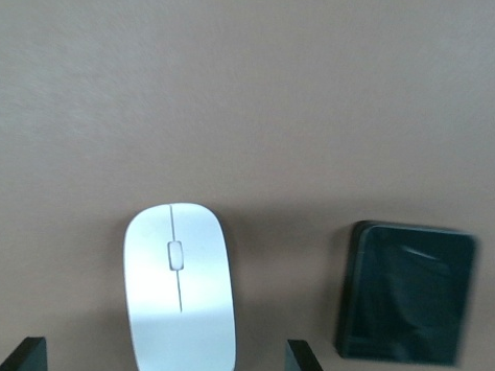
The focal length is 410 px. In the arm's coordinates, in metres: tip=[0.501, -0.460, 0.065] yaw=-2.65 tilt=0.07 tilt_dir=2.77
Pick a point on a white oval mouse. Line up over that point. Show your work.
White oval mouse: at (180, 299)
Going straight down, the gripper lands at: (168, 306)
Gap right in the picture ~ 0.005 m
Gap up in the picture ~ 0.004 m
Picture right, in the arm's axes = (cos(yaw), sin(yaw)) = (cos(-2.65), sin(-2.65)) = (-0.882, -0.472)
Picture up, in the arm's axes = (-sin(yaw), cos(yaw)) = (0.472, -0.882)
Move = gap right * picture right + gap up * picture up = 0.005 * (-0.882, -0.472) + 0.004 * (0.472, -0.882) = (-0.003, -0.006) m
New position = tip + move = (0.501, -0.460) + (-0.003, -0.006) = (0.498, -0.466) m
Distance to move = sqrt((-0.003)**2 + (-0.006)**2) = 0.007 m
Lined up to begin with (within 0.02 m)? 0.007 < 0.02, so yes
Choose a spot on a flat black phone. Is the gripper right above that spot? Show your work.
Flat black phone: at (405, 295)
Going straight down, the gripper lands at: (168, 306)
Gap right in the picture ~ 0.126 m
Gap up in the picture ~ 0.000 m
Picture right, in the arm's axes = (cos(yaw), sin(yaw)) = (cos(-2.65), sin(-2.65)) = (-0.882, -0.472)
Picture up, in the arm's axes = (-sin(yaw), cos(yaw)) = (0.472, -0.882)
Move = gap right * picture right + gap up * picture up = 0.126 * (-0.882, -0.472) + 0.000 * (0.472, -0.882) = (-0.111, -0.059) m
New position = tip + move = (0.501, -0.460) + (-0.111, -0.059) = (0.390, -0.519) m
Distance to move = sqrt((-0.111)**2 + (-0.059)**2) = 0.126 m
Lined up (within 0.02 m)? 0.126 >= 0.02, so no
